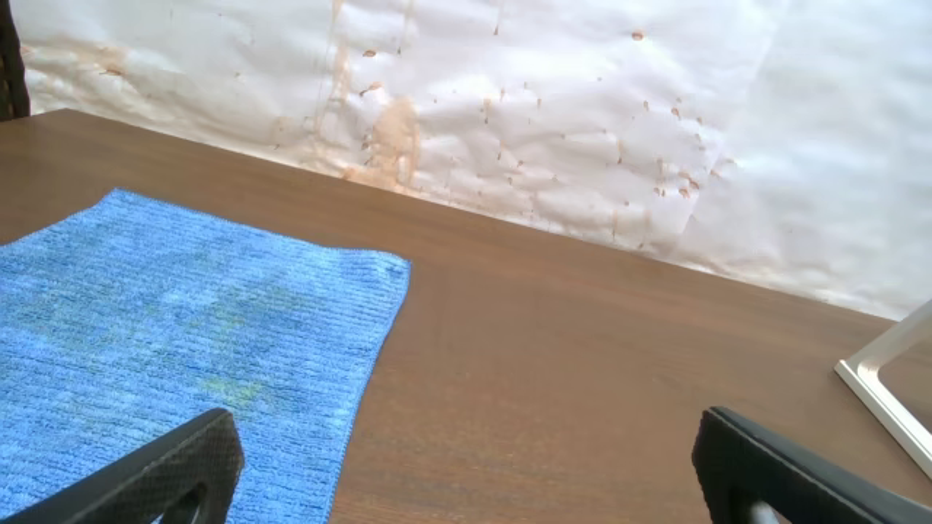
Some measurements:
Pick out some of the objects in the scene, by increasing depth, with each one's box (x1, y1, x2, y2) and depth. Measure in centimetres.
1. blue towel: [0, 191, 409, 523], 32.1 cm
2. white metal frame: [834, 301, 932, 479], 46.5 cm
3. stained white paper sheet: [13, 0, 785, 252], 56.2 cm

